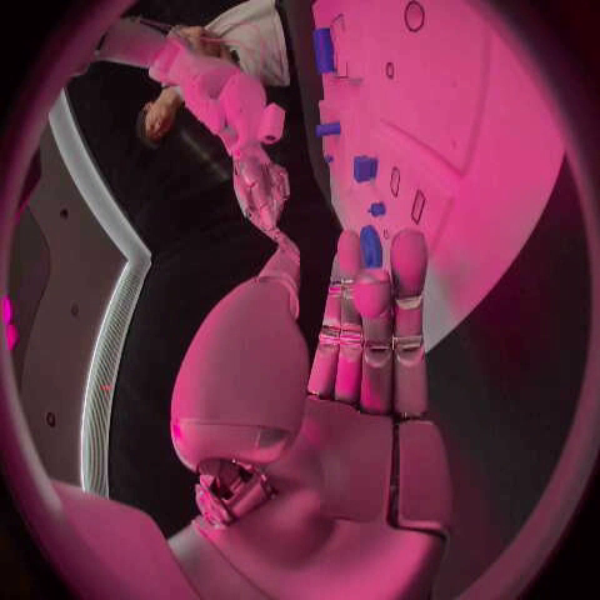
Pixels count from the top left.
(1) What depth does the camera see pixel (430, 299) at? In inches, please.
Solution: 5.4
(2) What's the range from the camera to pixel (165, 390)? In inches, please.
Solution: 24.7
(3) From where the camera sits, does pixel (378, 236) lie nearer than pixel (178, 321)? Yes or no?
Solution: yes
(4) is pixel (175, 320) behind pixel (393, 211) depth-wise
Yes or no?
Solution: yes
(5) Estimate the camera's range to pixel (199, 259). In inches, please.
Solution: 43.0
